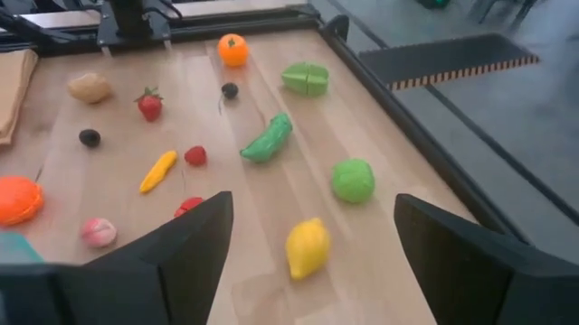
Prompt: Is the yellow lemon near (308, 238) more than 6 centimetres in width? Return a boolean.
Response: False

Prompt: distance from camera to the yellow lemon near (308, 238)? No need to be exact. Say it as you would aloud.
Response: Twenty-seven centimetres

